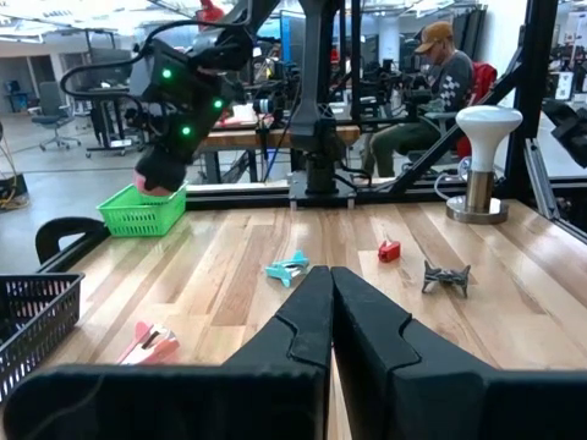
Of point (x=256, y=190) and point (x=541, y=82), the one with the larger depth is point (x=256, y=190).
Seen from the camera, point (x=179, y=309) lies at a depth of 45.3 cm.
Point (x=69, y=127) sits 467.5 cm from the camera.
